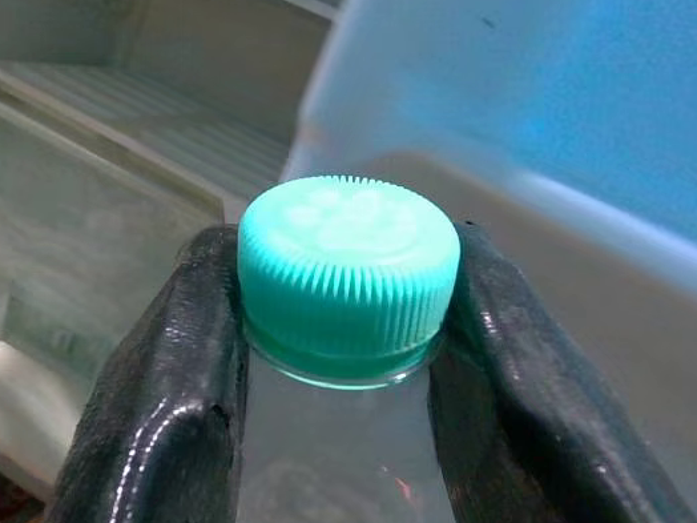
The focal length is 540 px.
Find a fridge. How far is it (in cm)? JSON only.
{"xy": [59, 152], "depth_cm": 44.9}
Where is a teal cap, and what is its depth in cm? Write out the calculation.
Pixel: (349, 261)
Endpoints: (239, 258), (449, 300)
Size in pixels = sqrt((449 - 239)^2 + (300 - 258)^2) = 214 px
Physical size ≈ 2.8 cm
Distance from the camera = focal length * physical size / size in pixels = 540 * 2.8 / 214 = 7.1 cm
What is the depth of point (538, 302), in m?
0.07
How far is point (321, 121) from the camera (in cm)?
14.0
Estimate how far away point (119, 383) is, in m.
0.06
